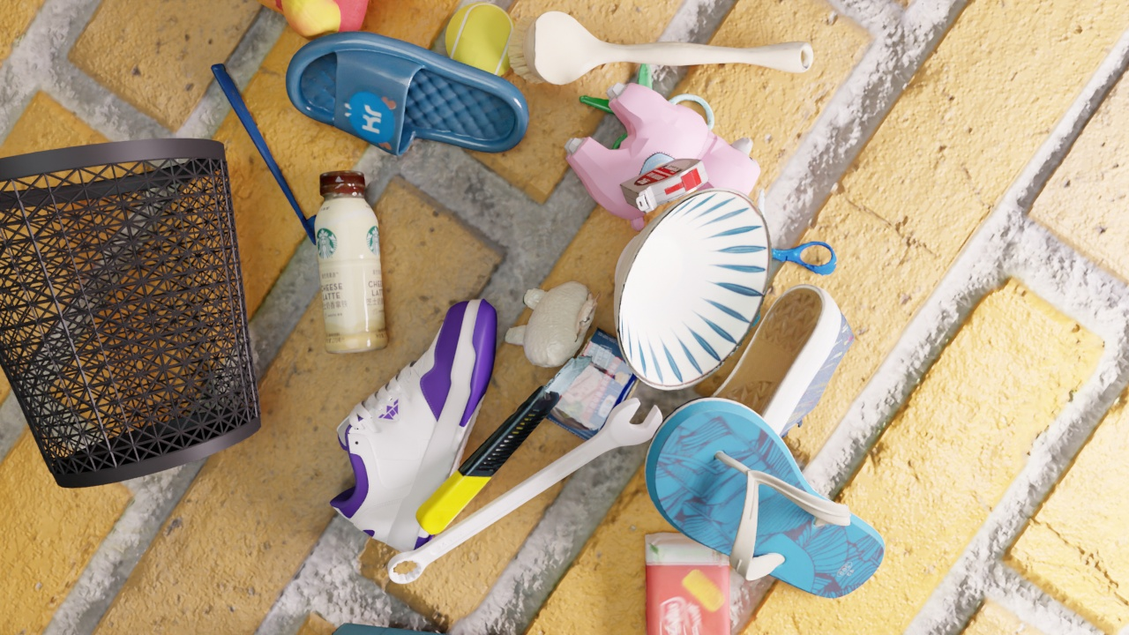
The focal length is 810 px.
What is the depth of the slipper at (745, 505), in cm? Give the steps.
Opposite edges: (664, 420), (843, 596)
Physical size parallel to the image plane ≈ 20.6 cm
Apparent size = √((843 - 664)² + (596 - 420)²) = 251 px
Distance = focal length × physical size / apparent size = 810 × 20.6 / 251 = 66.5 cm
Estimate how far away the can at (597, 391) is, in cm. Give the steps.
Opposite edges: (616, 339), (563, 427)
Physical size parallel to the image plane ≈ 9.3 cm
Apparent size = √((616 - 563)² + (427 - 339)²) = 103 px
Distance = focal length × physical size / apparent size = 810 × 9.3 / 103 = 73.1 cm
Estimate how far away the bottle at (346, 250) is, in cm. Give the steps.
Opposite edges: (340, 171), (359, 352)
Physical size parallel to the image plane ≈ 16.5 cm
Apparent size = √((359 - 340)² + (352 - 171)²) = 182 px
Distance = focal length × physical size / apparent size = 810 × 16.5 / 182 = 73.4 cm
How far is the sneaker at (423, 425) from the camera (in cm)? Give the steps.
Opposite edges: (475, 299), (376, 540)
Physical size parallel to the image plane ≈ 23.3 cm
Apparent size = √((475 - 376)² + (540 - 299)²) = 261 px
Distance = focal length × physical size / apparent size = 810 × 23.3 / 261 = 72.3 cm
